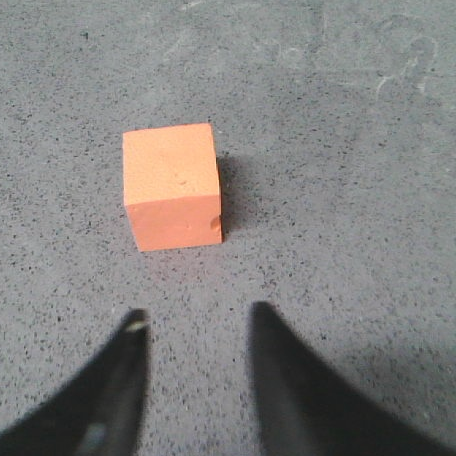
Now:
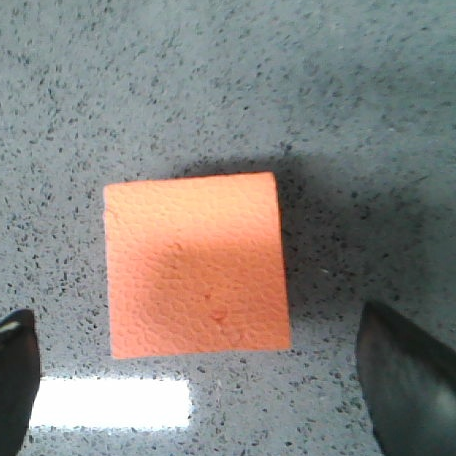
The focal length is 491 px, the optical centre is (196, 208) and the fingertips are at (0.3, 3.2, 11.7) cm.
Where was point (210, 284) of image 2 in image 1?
[177, 169]
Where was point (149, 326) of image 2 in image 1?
[145, 188]
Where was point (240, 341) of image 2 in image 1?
[193, 192]
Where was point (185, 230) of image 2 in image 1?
[165, 147]
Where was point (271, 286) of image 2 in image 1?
[209, 168]
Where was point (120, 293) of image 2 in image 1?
[130, 176]
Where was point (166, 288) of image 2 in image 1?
[154, 172]
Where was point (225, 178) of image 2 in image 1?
[186, 126]
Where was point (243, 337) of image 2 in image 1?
[194, 190]
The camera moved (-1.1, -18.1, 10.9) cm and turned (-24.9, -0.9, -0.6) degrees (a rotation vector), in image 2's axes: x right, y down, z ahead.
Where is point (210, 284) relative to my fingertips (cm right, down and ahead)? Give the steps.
Same point in image 1: (177, 169)
Lens distortion: small
With the camera's turn undone = (177, 169) rotated by (24.9, 0.9, 0.6) degrees = (184, -69)
Parallax in y = -69 - 284 = -353 px
Pixels from centre = -69 - 208 = -277 px
Depth = (focal length * move down - pixels from centre * move ahead) / parallax = (491 * (-18.1) - (-277) * 10.9) / (-353) = (-8887.1 - (-3019.3)) / (-353) = -5867.8 / (-353) = 16.6 cm
Right of the camera = (x - centre x) * depth / focal length = (210 - 196) * 16.6 / 491 = 0.5 cm
Down from the camera = (y - centre y) * depth / focal length = (284 - 208) * 16.6 / 491 = 2.6 cm
Offset = (right, down, depth) - fingertips = (0.5, 2.6, 16.6) - (0.3, 3.2, 11.7) = (0.2, -0.6, 4.9) cm
Between the fingers? no
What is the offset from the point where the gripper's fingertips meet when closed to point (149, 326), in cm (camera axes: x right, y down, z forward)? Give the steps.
Same point in image 1: (145, 188)
Lens distortion: small
With the camera's turn undone = (145, 188) rotated by (24.9, 0.9, 0.6) degrees = (149, -45)
Parallax in y = -45 - 326 = -371 px
Pixels from centre = -45 - 208 = -253 px
Depth = (focal length * move down - pixels from centre * move ahead) / parallax = (491 * (-18.1) - (-253) * 10.9) / (-371) = (-8887.1 - (-2757.7)) / (-371) = -6129.4 / (-371) = 16.5 cm
Right of the camera = (x - centre x) * depth / focal length = (149 - 196) * 16.5 / 491 = -1.6 cm
Down from the camera = (y - centre y) * depth / focal length = (326 - 208) * 16.5 / 491 = 4.0 cm
Offset = (right, down, depth) - fingertips = (-1.6, 4.0, 16.5) - (0.3, 3.2, 11.7) = (-1.9, 0.8, 4.8) cm
Between the fingers? no
